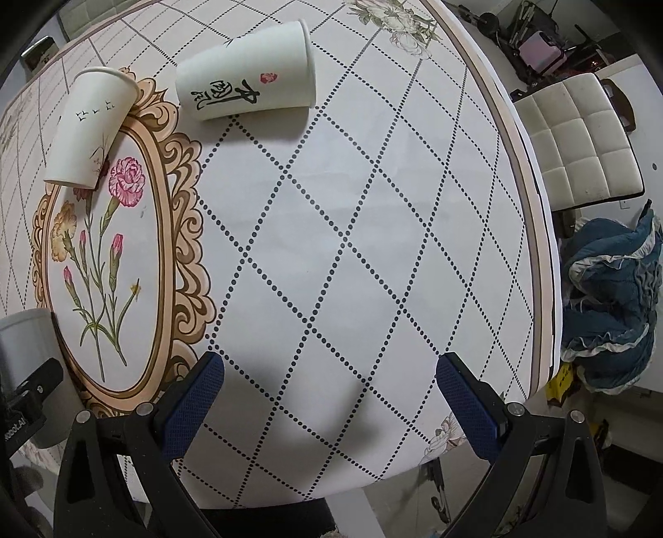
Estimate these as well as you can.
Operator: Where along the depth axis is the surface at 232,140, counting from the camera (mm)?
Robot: 159
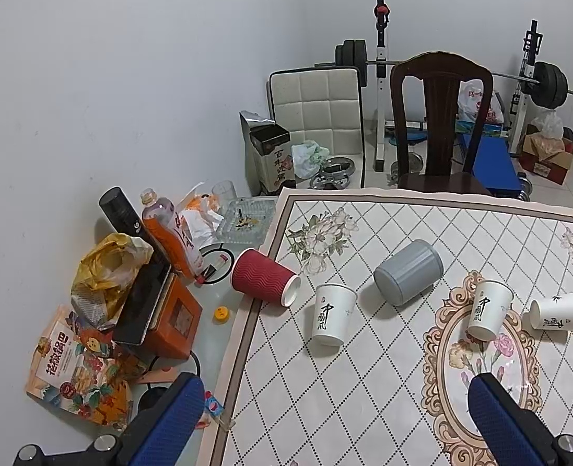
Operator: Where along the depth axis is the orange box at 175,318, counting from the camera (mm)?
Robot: 542
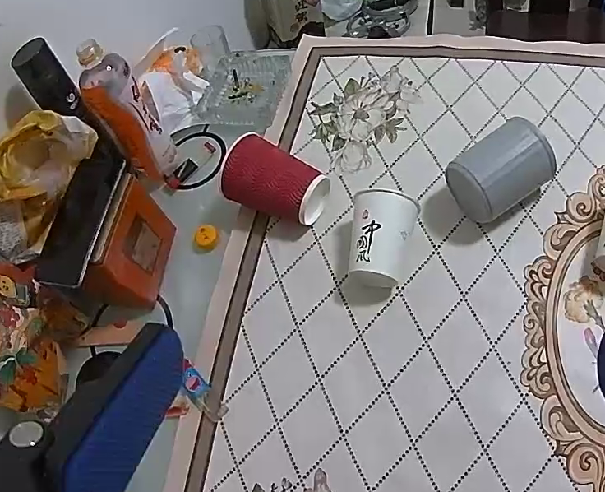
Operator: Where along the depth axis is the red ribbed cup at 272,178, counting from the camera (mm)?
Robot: 569
